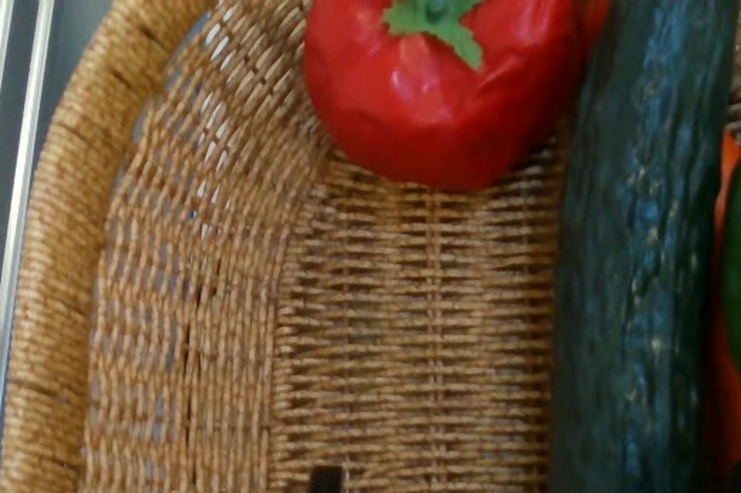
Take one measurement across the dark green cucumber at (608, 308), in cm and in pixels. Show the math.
Real span ≈ 3.4 cm
Edges: (556, 305), (706, 315)
Span in pixels = √((706 − 556)² + (315 − 305)²) = 150 px
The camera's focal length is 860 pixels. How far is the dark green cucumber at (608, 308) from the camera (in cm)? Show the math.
Depth = focal length × real span ÷ span in pixels = 860 × 3.4 ÷ 150 = 19.5 cm
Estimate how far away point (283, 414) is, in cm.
26.5
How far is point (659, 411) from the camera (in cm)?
19.2
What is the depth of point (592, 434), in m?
0.196
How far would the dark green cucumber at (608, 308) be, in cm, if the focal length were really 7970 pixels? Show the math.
Depth = focal length × real span ÷ span in pixels = 7970 × 3.4 ÷ 150 = 180.7 cm
